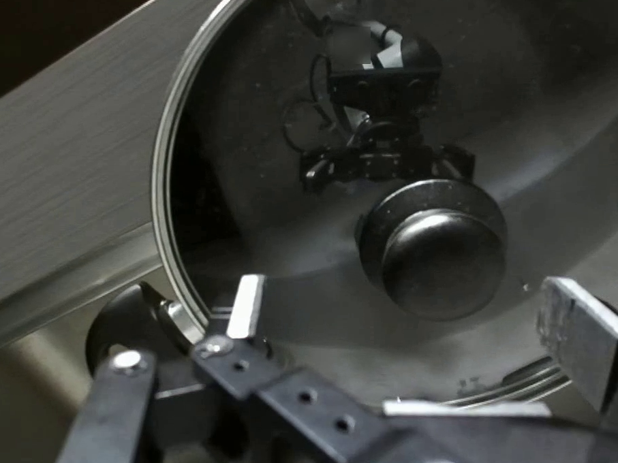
the round black knob at [443, 263] distance from lens ... 18.3 centimeters
the spot at [76, 84] distance from viewpoint ... 31.3 centimeters
depth at the spot at [604, 250] ... 24.9 centimeters
the spot at [289, 425] or the spot at [18, 365] in front ... the spot at [289, 425]
the spot at [522, 323] depth ... 27.2 centimeters
